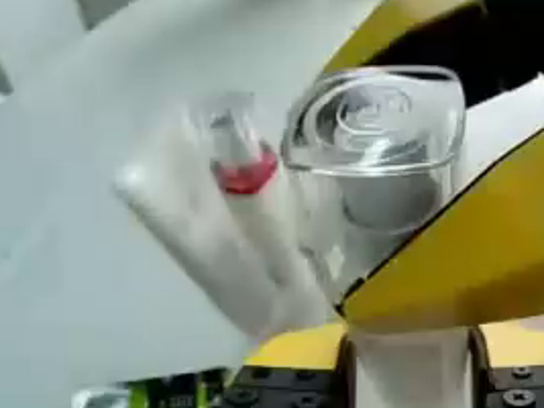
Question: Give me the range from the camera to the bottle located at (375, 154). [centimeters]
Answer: ~6.5 centimeters

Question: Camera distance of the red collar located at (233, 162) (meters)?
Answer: ~0.250 meters

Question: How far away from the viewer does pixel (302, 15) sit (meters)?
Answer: ~0.735 meters

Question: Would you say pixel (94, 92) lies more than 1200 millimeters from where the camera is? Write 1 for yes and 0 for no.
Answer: 0

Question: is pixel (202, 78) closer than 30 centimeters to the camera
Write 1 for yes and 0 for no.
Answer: 0

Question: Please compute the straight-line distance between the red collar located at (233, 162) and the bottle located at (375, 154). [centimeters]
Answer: ~19.0 centimeters

